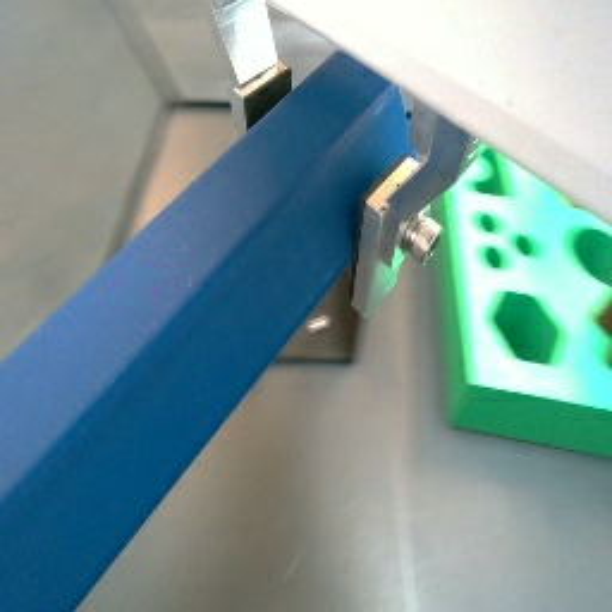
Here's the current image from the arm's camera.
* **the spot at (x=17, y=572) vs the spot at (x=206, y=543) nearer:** the spot at (x=17, y=572)
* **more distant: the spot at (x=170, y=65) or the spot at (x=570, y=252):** the spot at (x=170, y=65)
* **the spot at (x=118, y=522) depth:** 0.09 meters
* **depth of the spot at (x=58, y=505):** 0.08 meters
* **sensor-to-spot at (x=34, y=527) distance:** 0.08 meters
